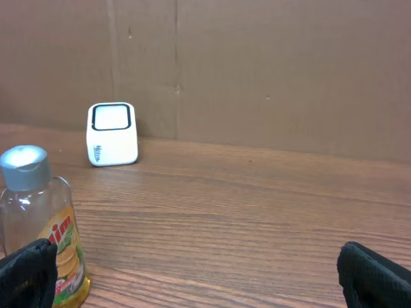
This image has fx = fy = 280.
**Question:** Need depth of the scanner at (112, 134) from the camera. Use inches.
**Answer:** 20.1in

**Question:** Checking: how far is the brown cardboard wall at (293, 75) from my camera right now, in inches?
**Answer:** 21.9in

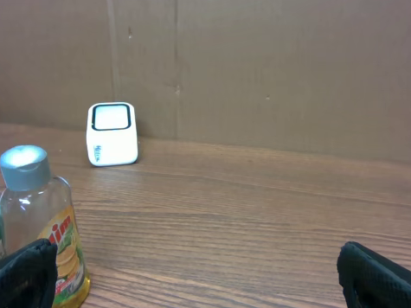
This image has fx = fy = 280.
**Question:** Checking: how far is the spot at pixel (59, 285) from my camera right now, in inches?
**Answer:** 9.6in

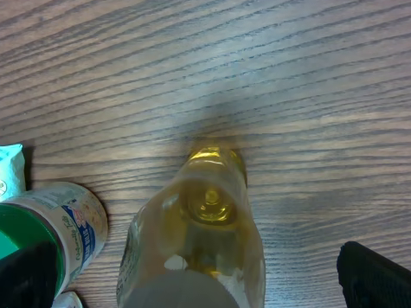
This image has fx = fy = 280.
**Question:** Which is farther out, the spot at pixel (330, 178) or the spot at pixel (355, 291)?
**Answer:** the spot at pixel (330, 178)

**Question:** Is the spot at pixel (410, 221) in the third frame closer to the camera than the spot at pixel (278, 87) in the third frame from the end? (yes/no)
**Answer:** yes

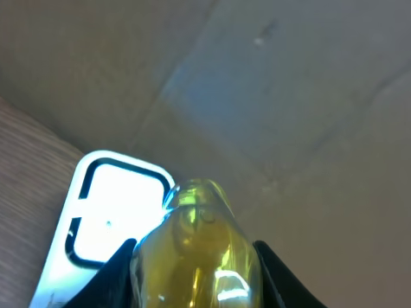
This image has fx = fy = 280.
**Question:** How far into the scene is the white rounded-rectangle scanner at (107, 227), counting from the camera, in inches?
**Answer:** 8.2in

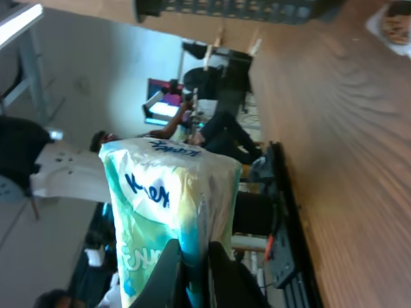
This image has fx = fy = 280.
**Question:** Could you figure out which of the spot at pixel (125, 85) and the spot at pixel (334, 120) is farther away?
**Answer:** the spot at pixel (125, 85)

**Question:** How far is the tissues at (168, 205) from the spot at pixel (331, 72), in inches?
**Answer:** 14.8in

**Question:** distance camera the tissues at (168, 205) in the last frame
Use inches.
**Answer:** 3.5in

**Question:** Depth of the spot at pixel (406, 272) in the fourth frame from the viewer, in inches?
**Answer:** 11.8in

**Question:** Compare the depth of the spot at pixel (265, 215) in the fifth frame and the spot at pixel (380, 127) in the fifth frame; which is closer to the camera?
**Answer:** the spot at pixel (380, 127) in the fifth frame

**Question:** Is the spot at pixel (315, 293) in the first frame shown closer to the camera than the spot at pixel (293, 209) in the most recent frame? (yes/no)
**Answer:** yes

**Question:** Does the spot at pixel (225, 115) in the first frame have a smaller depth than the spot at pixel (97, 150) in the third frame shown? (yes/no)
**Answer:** no

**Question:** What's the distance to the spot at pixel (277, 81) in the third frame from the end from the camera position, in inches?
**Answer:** 7.6in

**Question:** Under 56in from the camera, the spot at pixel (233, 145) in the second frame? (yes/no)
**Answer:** yes

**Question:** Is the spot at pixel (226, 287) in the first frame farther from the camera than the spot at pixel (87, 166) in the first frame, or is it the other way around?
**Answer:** the spot at pixel (87, 166) in the first frame

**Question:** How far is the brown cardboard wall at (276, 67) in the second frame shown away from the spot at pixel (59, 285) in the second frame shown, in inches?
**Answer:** 19.7in

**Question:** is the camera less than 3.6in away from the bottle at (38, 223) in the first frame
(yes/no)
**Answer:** no

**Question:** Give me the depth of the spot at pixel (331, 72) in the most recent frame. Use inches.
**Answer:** 15.3in

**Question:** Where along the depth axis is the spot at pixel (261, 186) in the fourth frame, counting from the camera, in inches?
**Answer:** 11.7in

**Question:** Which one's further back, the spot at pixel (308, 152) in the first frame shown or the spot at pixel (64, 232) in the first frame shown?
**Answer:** the spot at pixel (308, 152) in the first frame shown

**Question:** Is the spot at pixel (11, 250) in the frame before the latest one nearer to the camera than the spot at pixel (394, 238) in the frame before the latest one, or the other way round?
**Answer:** the spot at pixel (11, 250) in the frame before the latest one

